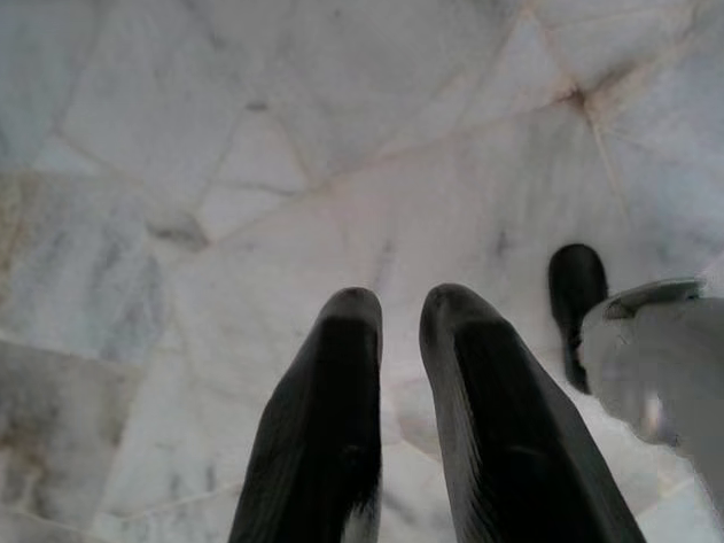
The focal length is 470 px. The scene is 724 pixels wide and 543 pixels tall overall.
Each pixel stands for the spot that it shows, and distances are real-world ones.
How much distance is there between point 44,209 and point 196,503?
0.622 m

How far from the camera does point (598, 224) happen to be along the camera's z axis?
62.2cm

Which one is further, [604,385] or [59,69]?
[59,69]

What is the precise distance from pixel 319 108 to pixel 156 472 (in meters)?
0.699

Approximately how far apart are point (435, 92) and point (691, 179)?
0.359 meters

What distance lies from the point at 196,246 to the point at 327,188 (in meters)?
0.254

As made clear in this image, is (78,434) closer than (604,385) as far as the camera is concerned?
No

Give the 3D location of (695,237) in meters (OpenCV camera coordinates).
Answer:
(0.434, -0.045, 0.594)

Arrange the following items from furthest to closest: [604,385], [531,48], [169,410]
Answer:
1. [169,410]
2. [531,48]
3. [604,385]

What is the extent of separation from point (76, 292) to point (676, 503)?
1027 millimetres

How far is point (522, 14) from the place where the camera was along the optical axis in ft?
2.079

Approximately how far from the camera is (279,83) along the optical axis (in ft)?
2.392

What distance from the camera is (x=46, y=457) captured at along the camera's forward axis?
901 millimetres

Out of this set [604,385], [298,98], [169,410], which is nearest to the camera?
[604,385]

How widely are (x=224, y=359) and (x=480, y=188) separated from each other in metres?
0.497

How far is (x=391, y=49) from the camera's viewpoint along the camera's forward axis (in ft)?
2.231

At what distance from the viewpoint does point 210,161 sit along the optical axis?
0.778 m

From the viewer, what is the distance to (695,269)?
0.595 m

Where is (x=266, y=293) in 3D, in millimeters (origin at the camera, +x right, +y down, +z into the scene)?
(-154, 35, 753)

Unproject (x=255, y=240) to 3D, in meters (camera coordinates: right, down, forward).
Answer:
(-0.173, -0.050, 0.753)

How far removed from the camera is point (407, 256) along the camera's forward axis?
68.9 centimetres

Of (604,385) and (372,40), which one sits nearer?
(604,385)

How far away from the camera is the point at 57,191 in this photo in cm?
88.4
